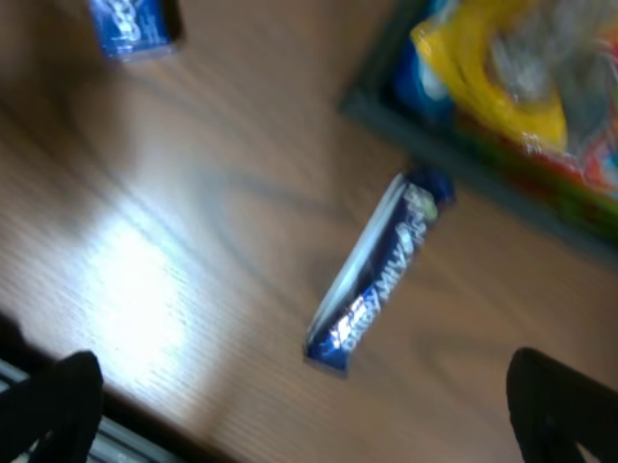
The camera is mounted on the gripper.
one word, left or right: which side of the long dark-blue milk-chocolate packet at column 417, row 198 is the blue Eclipse gum box at column 137, row 37 on in the picture? Format: JSON

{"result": "left"}

gripper needs to close in on the blue Eclipse gum box at column 137, row 37 — up or down in the frame? Format: JSON

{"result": "up"}

Toward the long dark-blue milk-chocolate packet in the image: is the blue Eclipse gum box at column 137, row 37 moved up or down? Format: JSON

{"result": "down"}

